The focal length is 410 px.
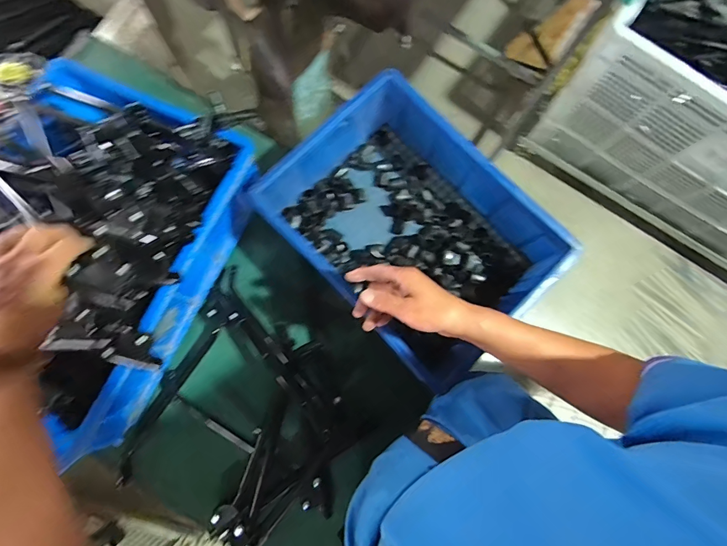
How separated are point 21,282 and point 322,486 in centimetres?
50.4

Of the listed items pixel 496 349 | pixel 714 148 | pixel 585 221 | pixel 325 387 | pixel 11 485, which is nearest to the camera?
pixel 11 485

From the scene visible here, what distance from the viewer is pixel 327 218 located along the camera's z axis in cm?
74.6

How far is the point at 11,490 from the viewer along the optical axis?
0.856ft

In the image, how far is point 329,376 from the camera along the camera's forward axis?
0.692 meters

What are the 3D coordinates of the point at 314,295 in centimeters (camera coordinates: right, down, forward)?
(-8.9, 4.0, 73.3)

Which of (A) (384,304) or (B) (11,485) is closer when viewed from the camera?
(B) (11,485)

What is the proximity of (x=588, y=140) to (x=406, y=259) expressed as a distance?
1027 millimetres

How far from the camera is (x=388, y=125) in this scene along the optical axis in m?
0.759

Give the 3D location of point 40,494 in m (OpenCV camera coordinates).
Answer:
(-0.218, 0.149, 0.274)

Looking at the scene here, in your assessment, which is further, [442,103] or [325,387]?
[442,103]

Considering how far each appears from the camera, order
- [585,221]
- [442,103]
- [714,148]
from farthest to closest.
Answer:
[442,103] → [585,221] → [714,148]

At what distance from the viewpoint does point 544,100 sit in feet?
4.704

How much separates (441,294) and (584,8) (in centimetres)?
126.1

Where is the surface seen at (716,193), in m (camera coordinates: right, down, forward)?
(1.034, -0.232, 1.187)

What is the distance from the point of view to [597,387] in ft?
1.444

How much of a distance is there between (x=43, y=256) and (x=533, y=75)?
153.6 centimetres

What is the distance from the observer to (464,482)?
0.339 m

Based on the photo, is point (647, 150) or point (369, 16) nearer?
point (369, 16)

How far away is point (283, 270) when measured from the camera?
73.0 centimetres

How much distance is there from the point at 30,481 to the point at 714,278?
1917 mm

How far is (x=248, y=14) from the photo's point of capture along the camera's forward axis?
787 mm

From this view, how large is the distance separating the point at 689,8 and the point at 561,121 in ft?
1.924
